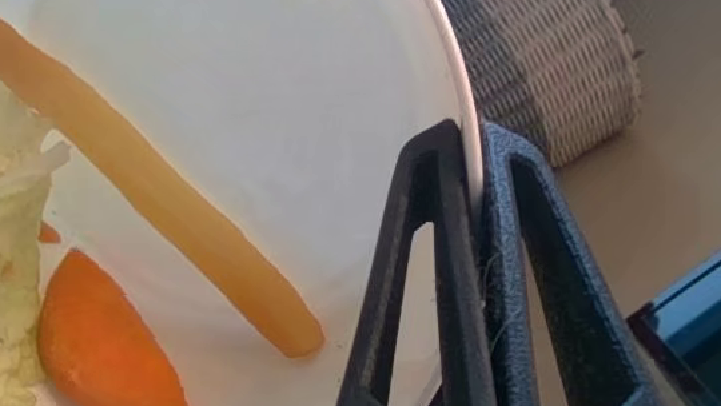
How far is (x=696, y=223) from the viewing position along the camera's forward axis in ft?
3.353

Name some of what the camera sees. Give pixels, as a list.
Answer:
- scraps (78,259)

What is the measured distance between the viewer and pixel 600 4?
1.155 meters

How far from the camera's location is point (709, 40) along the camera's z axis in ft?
3.930

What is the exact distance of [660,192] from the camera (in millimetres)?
1084
